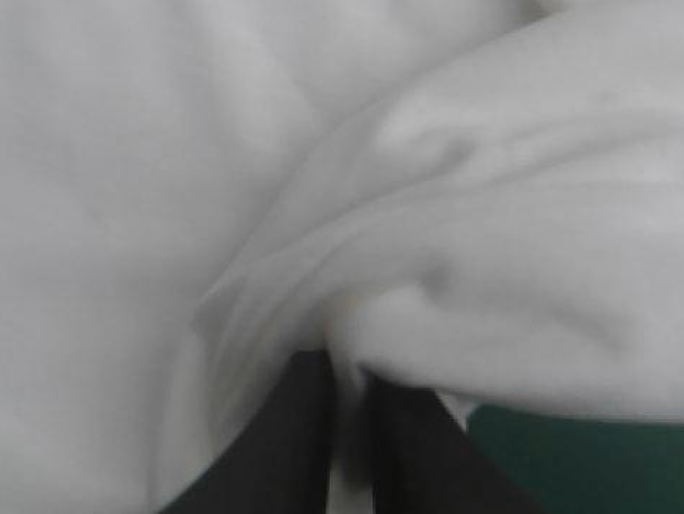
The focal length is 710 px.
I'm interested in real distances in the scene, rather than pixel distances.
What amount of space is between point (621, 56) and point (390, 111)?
0.04 meters

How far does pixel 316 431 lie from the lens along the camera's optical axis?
95 mm

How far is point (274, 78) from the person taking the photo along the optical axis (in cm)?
13.8

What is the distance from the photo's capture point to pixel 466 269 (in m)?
0.11

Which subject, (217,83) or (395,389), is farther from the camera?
(217,83)

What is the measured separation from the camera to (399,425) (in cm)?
9.4

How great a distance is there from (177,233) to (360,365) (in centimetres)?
6.4

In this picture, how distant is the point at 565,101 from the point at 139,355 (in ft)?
0.35

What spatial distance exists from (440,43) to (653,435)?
0.309 feet

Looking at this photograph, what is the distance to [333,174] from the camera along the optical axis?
0.12m

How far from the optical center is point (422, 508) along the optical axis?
76 millimetres

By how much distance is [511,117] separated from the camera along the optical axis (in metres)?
0.12

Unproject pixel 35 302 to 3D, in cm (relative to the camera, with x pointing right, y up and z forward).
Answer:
(-6.9, -1.0, 16.2)

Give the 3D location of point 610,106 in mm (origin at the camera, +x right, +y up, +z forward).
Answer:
(43, 24, 114)

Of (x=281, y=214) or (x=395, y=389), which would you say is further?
(x=281, y=214)

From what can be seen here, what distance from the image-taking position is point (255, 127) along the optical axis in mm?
142

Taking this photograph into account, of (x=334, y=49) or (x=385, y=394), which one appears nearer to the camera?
(x=385, y=394)

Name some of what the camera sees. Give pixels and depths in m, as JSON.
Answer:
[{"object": "T-shirt", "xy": [532, 280], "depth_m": 0.109}]
